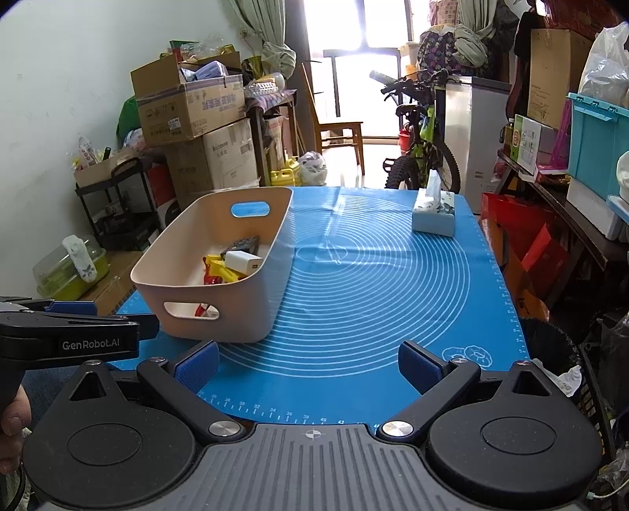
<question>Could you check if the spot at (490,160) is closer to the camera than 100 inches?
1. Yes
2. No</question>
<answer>1</answer>
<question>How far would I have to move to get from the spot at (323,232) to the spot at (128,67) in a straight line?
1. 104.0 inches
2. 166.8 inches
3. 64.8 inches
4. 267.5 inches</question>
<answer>3</answer>
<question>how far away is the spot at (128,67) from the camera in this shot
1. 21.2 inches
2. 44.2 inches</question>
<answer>2</answer>
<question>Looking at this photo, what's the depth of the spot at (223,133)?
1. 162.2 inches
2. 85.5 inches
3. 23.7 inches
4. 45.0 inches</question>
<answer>4</answer>
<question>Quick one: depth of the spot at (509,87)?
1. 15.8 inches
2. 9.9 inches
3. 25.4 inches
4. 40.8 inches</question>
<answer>4</answer>
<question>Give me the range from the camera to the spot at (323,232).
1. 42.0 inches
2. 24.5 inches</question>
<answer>2</answer>
